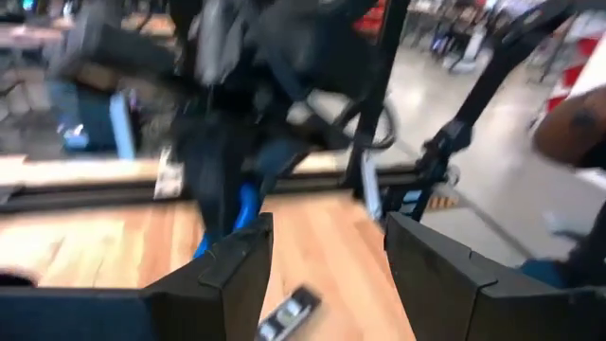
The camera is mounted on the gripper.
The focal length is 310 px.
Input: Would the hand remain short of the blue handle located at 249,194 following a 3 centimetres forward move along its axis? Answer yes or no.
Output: yes
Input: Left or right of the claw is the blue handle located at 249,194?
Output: left
